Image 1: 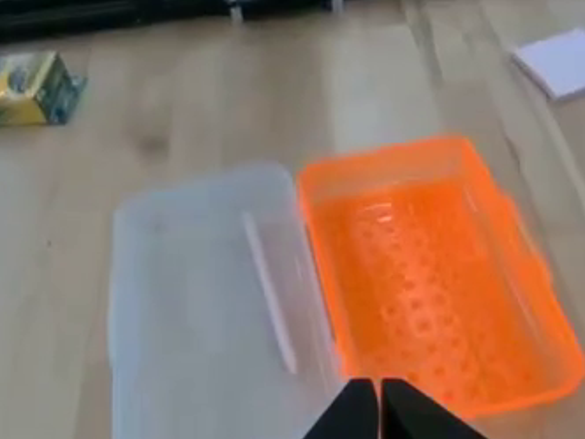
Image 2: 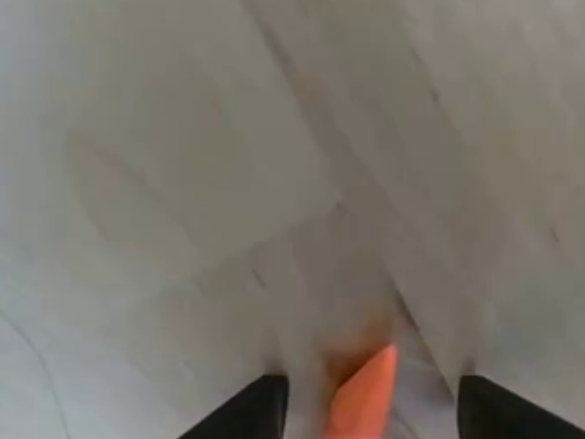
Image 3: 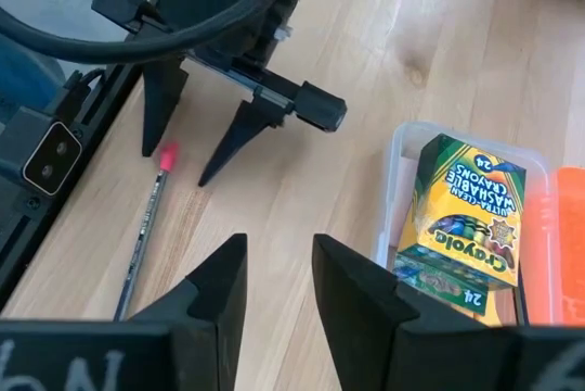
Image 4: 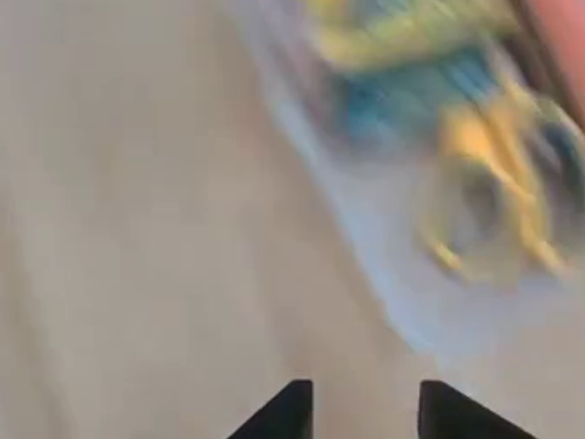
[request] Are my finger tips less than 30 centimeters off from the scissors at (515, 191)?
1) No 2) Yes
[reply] 2)
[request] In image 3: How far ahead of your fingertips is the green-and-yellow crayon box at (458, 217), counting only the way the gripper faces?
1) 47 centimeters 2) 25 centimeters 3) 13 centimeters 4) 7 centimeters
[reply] 3)
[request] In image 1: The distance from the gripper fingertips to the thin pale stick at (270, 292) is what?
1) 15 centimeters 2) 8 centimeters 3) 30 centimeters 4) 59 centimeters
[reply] 3)
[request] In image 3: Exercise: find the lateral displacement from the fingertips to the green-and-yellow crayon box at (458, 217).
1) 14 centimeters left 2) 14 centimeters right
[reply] 2)
